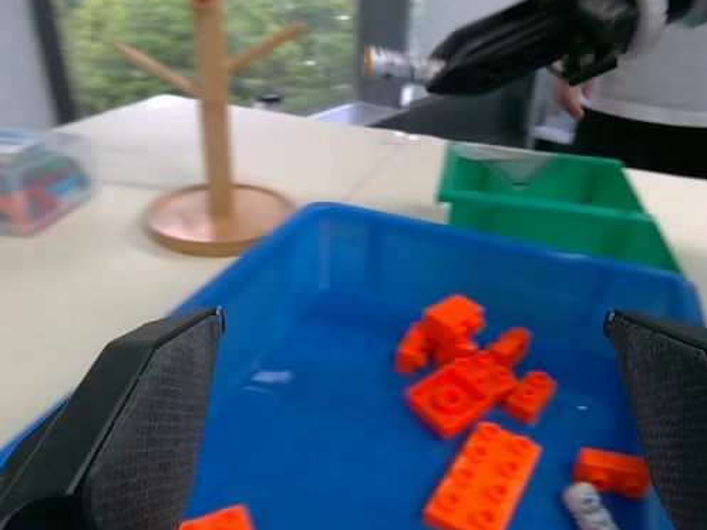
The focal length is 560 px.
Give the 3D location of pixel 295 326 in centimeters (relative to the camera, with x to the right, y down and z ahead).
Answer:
(-3.5, 3.8, 34.5)

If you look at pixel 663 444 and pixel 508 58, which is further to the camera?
pixel 508 58

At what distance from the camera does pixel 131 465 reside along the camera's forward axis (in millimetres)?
65

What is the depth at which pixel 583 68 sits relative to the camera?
285 millimetres

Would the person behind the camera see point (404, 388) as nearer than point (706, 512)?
No

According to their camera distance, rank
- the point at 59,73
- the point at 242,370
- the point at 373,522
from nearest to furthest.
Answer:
the point at 373,522 → the point at 242,370 → the point at 59,73

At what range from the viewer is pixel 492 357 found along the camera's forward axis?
312 mm

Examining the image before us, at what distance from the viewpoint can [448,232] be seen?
1.142 ft

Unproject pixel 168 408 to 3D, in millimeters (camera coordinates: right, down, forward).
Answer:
(-25, 20, 76)

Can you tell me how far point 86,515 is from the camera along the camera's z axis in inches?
2.20

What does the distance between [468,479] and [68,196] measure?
17.06 inches

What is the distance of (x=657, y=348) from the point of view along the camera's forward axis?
0.085 metres

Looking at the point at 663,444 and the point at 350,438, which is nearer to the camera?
the point at 663,444

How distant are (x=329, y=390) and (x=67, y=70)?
84.0 cm

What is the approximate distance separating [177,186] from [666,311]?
44.4 cm

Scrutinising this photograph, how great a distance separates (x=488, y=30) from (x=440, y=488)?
0.219 metres

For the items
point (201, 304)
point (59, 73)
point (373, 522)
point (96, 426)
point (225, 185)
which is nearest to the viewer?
point (96, 426)

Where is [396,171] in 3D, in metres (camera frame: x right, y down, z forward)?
(0.049, -0.105, 0.634)

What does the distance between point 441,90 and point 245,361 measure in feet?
0.575

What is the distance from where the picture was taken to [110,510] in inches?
2.36

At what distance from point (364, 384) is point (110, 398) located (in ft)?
0.800

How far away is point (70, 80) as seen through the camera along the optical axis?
2.988 feet

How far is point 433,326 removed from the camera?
310mm
